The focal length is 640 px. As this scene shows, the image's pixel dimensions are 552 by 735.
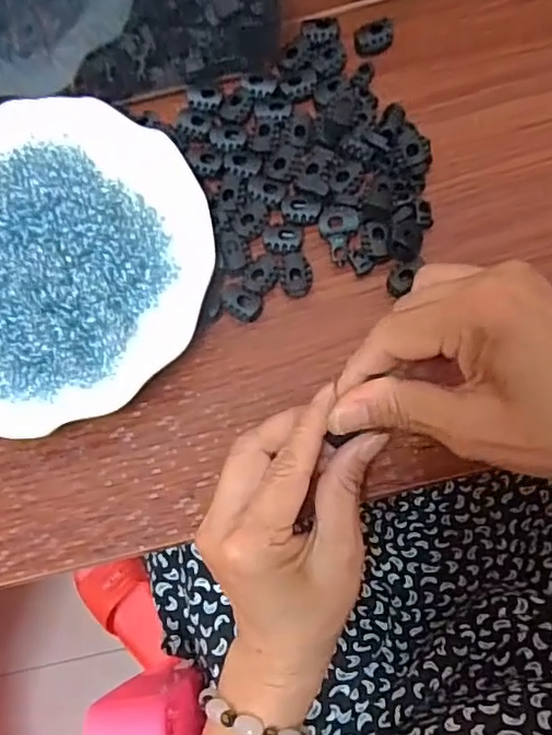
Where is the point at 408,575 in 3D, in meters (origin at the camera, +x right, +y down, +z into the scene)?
(0.107, 0.169, 0.499)

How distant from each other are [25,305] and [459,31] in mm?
290

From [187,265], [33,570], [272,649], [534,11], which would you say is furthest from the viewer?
[534,11]

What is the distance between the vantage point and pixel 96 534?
328mm

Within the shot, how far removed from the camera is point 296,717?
0.28 m

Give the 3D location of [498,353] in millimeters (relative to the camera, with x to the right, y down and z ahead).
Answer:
(79, -3, 237)

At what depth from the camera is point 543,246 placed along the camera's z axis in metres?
0.36

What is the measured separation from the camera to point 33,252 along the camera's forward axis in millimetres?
344

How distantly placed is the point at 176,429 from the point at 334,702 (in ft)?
0.67

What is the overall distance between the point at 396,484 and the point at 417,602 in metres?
0.20

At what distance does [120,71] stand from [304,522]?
0.29 meters

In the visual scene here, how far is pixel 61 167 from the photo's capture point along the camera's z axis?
1.211 feet

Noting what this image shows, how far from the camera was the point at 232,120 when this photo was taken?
0.40 m

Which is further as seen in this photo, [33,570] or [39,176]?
[39,176]

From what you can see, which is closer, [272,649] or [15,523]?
[272,649]

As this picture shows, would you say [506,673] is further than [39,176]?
Yes

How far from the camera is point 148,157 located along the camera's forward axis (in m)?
0.38

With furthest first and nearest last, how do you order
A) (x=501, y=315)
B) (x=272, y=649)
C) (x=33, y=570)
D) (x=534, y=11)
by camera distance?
(x=534, y=11), (x=33, y=570), (x=272, y=649), (x=501, y=315)

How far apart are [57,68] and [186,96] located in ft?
0.26

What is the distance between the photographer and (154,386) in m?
0.35

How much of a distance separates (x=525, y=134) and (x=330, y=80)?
0.11 metres

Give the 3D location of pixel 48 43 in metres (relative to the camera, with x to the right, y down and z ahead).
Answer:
(-0.136, -0.188, 0.421)

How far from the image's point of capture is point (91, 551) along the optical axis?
32.5 cm
